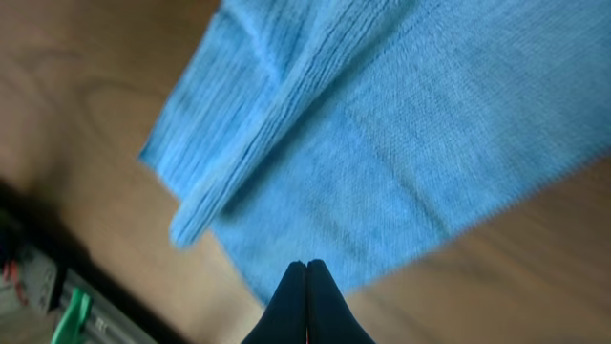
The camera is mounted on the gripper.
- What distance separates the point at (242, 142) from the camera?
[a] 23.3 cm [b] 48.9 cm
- a
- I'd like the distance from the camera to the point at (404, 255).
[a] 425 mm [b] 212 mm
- b
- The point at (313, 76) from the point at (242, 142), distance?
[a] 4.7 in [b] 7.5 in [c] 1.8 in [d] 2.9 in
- d
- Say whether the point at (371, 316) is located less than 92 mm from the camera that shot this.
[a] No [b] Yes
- a
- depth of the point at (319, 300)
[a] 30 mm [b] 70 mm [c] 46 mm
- b
